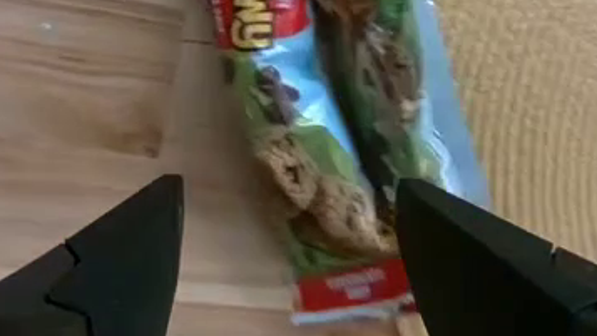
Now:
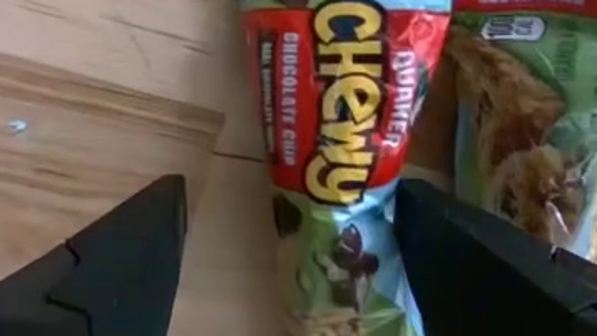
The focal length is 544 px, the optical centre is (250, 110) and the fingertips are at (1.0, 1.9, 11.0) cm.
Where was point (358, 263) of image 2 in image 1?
[276, 85]
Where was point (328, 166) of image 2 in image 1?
[242, 25]
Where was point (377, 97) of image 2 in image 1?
out of view
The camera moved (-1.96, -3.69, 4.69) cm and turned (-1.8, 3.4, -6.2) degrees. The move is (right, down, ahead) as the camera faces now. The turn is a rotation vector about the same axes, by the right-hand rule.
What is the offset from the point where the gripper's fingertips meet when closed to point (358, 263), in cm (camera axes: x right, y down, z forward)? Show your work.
Match in image 1: (276, 85)
Lens distortion: small
With the camera's turn undone = (276, 85) rotated by (1.8, -3.4, 6.2) degrees = (247, 69)
Parallax in y = 69 − 263 = -194 px
Pixels from centre = 69 − 110 = -41 px
Depth = (focal length × move down − pixels from centre × move ahead) / parallax = (544 × (-3.69) − (-41) × 4.69) / (-194) = (-2007.36 − (-192.29)) / (-194) = -1815.07 / (-194) = 9.4 cm
Right of the camera = (x − centre x) × depth / focal length = (358 − 250) × 9.4 / 544 = 1.9 cm
Down from the camera = (y − centre y) × depth / focal length = (263 − 110) × 9.4 / 544 = 2.6 cm
Offset = (right, down, depth) − fingertips = (1.9, 2.6, 9.4) − (1.0, 1.9, 11.0) = (0.9, 0.7, -1.6) cm
Between the fingers? yes
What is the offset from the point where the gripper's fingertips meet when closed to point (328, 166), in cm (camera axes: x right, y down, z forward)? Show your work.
Match in image 1: (242, 25)
Lens distortion: small
With the camera's turn undone = (242, 25) rotated by (1.8, -3.4, 6.2) degrees = (220, 5)
Parallax in y = 5 − 166 = -161 px
Pixels from centre = 5 − 110 = -105 px
Depth = (focal length × move down − pixels from centre × move ahead) / parallax = (544 × (-3.69) − (-105) × 4.69) / (-161) = (-2007.36 − (-492.45)) / (-161) = -1514.91 / (-161) = 9.4 cm
Right of the camera = (x − centre x) × depth / focal length = (328 − 250) × 9.4 / 544 = 1.3 cm
Down from the camera = (y − centre y) × depth / focal length = (166 − 110) × 9.4 / 544 = 1.0 cm
Offset = (right, down, depth) − fingertips = (1.3, 1.0, 9.4) − (1.0, 1.9, 11.0) = (0.3, -0.9, -1.6) cm
Between the fingers? maybe
